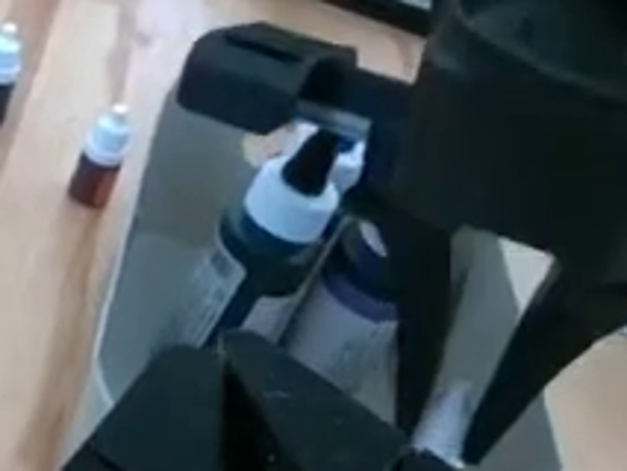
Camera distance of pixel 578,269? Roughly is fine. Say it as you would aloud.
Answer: nineteen centimetres
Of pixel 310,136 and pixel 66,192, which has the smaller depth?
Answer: pixel 310,136
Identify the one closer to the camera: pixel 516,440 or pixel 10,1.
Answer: pixel 516,440
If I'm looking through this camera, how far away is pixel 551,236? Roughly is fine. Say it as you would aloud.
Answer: nineteen centimetres
